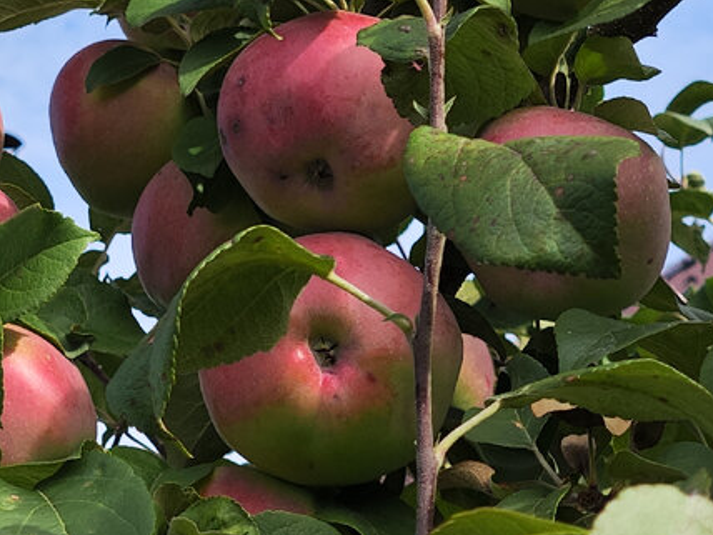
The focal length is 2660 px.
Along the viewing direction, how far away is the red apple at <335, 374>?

843 mm.

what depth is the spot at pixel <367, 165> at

865 mm.

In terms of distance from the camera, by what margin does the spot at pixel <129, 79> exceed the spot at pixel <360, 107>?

138 mm.

